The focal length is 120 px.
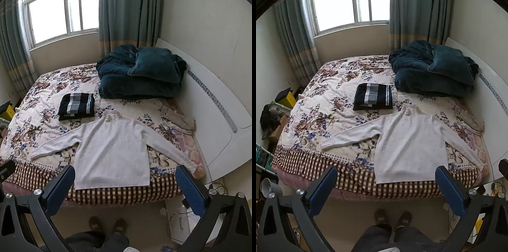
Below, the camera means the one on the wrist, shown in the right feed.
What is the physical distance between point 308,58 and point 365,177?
7.999 feet

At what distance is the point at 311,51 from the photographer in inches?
64.02

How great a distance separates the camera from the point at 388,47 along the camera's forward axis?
1743 millimetres

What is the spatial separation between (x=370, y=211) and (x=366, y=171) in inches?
33.08

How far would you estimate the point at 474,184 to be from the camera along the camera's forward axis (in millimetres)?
494

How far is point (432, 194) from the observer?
0.53m

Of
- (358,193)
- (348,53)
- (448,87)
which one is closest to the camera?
(358,193)

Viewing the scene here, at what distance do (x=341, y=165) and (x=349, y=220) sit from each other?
92.6 centimetres

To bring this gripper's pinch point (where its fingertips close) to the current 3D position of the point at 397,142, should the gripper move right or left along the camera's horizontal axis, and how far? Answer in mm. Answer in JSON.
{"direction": "right", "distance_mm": 84}

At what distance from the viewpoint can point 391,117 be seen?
76.5 cm

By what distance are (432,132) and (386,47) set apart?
176.7 centimetres

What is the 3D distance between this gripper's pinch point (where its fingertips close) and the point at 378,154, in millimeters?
513

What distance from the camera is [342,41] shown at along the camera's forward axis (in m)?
1.65

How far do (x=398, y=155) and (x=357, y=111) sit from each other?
16.71 inches

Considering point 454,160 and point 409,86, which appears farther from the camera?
point 409,86

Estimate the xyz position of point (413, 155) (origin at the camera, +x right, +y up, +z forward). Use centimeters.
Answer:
(17.0, -16.2, 61.9)

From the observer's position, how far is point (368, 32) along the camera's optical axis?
151.9 centimetres

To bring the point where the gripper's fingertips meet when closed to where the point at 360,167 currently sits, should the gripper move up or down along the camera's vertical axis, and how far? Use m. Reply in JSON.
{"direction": "down", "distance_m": 0.178}

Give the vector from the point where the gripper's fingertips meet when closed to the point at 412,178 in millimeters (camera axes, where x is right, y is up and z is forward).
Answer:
(148, -228, 421)

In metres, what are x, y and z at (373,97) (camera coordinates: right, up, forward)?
(-0.063, 0.195, 0.806)

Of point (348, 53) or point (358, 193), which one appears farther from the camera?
point (348, 53)

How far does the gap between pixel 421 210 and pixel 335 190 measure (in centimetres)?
101.1

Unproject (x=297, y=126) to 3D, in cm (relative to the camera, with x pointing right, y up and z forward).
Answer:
(-67.4, -0.1, 78.1)

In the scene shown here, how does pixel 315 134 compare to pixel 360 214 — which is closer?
pixel 315 134

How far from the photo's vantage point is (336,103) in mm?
897

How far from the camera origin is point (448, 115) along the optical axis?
0.77 meters

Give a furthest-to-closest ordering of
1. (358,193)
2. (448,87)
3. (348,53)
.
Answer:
(348,53)
(448,87)
(358,193)
